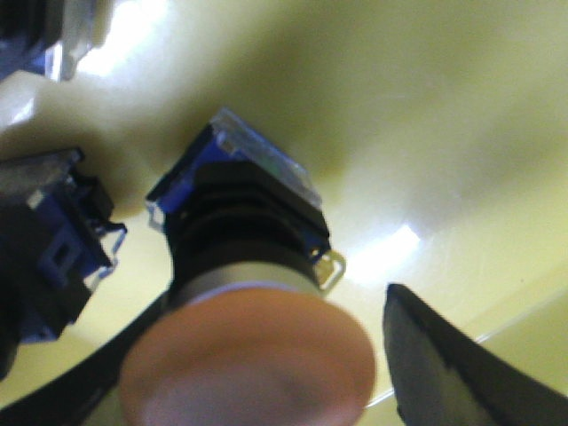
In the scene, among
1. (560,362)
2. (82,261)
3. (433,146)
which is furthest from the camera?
(560,362)

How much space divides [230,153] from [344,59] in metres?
0.039

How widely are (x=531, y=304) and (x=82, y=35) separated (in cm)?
17.8

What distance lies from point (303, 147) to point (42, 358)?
4.66 inches

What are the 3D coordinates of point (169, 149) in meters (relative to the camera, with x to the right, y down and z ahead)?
(-0.031, -0.015, 0.122)

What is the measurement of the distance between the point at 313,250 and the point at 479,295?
0.092m

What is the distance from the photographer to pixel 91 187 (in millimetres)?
115

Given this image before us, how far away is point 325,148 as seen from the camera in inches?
5.03

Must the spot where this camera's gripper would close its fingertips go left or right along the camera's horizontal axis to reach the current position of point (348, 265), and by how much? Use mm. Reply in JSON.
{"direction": "right", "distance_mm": 20}

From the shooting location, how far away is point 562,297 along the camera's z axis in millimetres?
170

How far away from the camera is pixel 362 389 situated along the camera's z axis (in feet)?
0.230

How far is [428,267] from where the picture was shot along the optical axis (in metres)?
0.157

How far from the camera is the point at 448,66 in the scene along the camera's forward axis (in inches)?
4.67

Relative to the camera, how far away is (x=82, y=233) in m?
0.103

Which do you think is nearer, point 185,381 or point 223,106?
point 185,381

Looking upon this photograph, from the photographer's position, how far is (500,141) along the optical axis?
0.133 meters

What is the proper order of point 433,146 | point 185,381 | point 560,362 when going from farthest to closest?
point 560,362, point 433,146, point 185,381

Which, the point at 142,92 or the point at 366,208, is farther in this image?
the point at 366,208

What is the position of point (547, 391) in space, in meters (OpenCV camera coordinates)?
(0.041, 0.029, 0.068)

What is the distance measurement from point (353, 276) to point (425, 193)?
39 millimetres

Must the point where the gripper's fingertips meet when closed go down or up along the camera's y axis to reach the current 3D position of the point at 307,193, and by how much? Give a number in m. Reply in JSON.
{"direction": "up", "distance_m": 0.034}

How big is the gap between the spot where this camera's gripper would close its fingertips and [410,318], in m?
0.034

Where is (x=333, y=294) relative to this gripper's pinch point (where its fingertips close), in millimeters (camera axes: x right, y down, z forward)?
(16, 1, 42)

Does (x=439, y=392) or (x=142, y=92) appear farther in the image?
(x=142, y=92)

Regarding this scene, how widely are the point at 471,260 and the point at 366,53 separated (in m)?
0.086

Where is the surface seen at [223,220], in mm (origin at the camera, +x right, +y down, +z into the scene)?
(-12, 4, 89)

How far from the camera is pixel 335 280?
0.496ft
